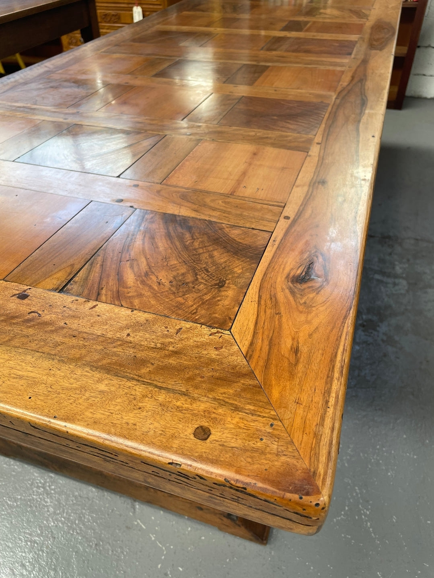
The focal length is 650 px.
From the lens, the dark knot in wood at (x=309, y=274) is about 679 millimetres away.
Point (x=267, y=267) appears at a camera distance of 692 millimetres.
The distance between the lens and point (x=69, y=221) is 774 millimetres.
Along the camera's viewing axis, the parquetry panel at (x=174, y=267) is 692 millimetres out.
